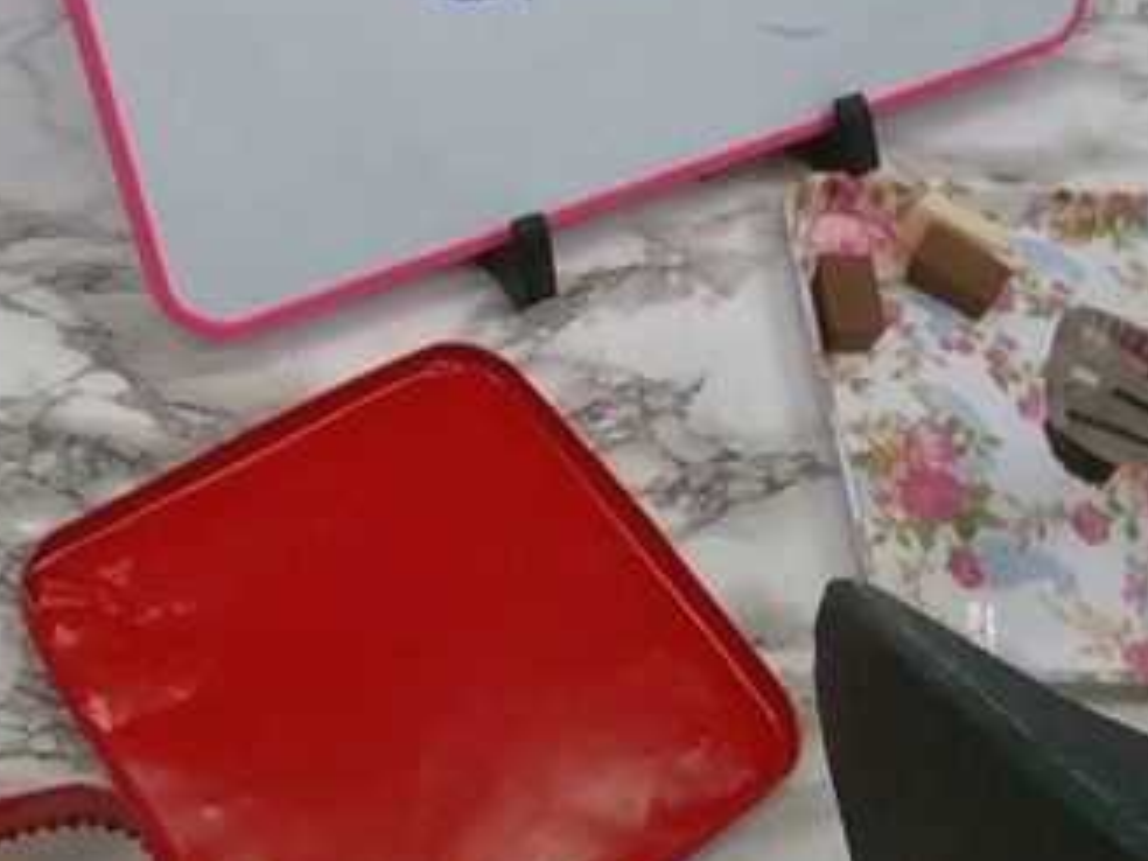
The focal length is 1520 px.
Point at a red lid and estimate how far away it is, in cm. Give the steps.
Location: (435, 712)
Edge pixels: (156, 845), (641, 512)
Apparent size = sqrt((641 - 156)^2 + (845 - 512)^2) = 588 px
True size: about 18.7 cm
Depth = focal length * true size / apparent size = 1520 * 18.7 / 588 = 48.3 cm
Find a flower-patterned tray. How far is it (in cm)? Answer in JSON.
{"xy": [1093, 579], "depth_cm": 51.8}
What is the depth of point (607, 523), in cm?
50.1
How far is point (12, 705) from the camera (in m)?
0.444
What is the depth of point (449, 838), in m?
0.436
